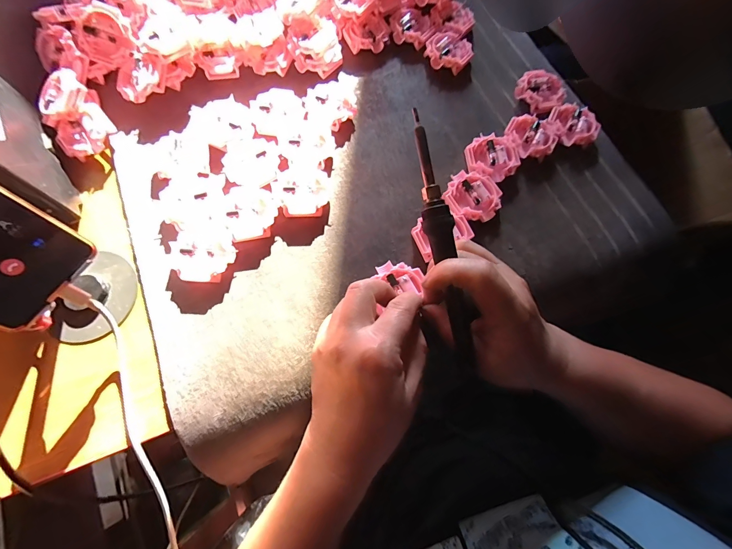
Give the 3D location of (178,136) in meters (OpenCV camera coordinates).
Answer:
(-0.187, -0.138, 0.330)

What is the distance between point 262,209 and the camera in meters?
0.31

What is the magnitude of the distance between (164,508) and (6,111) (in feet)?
1.18

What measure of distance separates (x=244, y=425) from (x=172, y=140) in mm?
278

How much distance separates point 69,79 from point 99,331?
24.7 cm

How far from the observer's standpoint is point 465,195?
12.62 inches

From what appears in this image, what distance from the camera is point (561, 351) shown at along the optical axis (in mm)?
256

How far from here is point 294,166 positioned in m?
0.32

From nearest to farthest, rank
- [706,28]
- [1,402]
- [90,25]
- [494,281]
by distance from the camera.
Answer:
[494,281] < [1,402] < [90,25] < [706,28]

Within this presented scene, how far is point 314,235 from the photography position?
1.023 feet

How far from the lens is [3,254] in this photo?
0.691 ft

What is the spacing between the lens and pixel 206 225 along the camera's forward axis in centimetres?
29.9

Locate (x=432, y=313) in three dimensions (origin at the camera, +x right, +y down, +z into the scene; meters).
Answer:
(0.052, 0.031, 0.257)

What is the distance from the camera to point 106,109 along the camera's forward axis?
0.35 m

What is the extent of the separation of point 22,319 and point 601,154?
20.99 inches

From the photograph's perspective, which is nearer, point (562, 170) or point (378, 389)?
point (378, 389)

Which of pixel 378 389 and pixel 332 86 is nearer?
pixel 378 389

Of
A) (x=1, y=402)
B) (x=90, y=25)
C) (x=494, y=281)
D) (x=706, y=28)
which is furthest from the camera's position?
(x=706, y=28)

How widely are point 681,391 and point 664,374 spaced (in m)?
0.02

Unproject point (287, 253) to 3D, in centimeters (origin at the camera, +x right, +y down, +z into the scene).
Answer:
(-7.3, -2.0, 30.6)

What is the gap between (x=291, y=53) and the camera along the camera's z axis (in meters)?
0.37

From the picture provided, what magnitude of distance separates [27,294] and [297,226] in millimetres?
195

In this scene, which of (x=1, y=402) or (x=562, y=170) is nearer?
(x=1, y=402)
